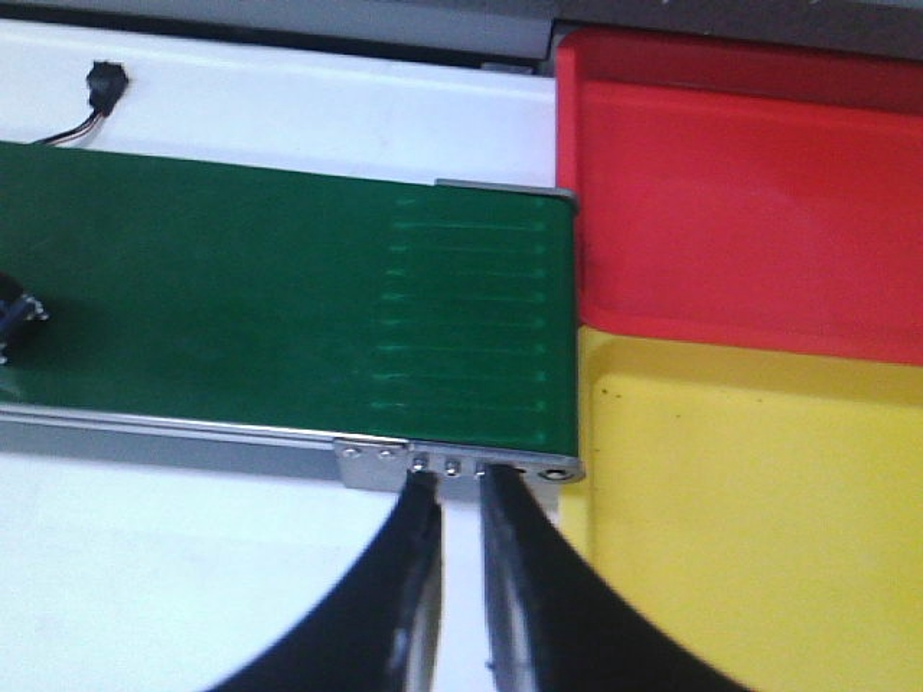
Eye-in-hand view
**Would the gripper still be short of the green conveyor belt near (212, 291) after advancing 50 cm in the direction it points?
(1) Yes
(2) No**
2

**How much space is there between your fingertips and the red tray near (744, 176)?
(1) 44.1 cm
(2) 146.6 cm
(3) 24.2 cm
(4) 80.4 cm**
1

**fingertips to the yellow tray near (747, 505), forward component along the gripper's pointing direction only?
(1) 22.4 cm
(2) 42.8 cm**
1

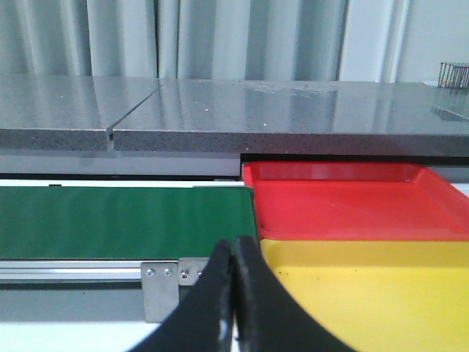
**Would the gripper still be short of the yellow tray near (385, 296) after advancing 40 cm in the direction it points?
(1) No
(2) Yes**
1

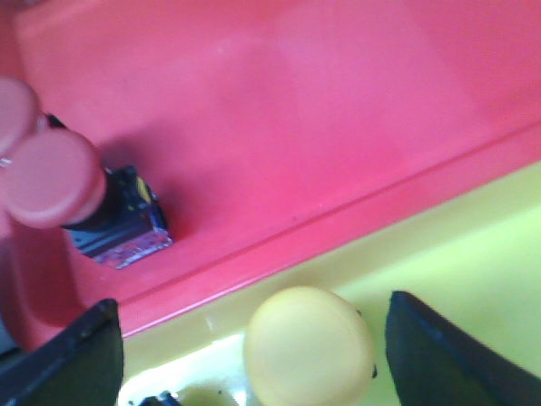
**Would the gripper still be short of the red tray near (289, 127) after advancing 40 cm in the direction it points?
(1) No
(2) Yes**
1

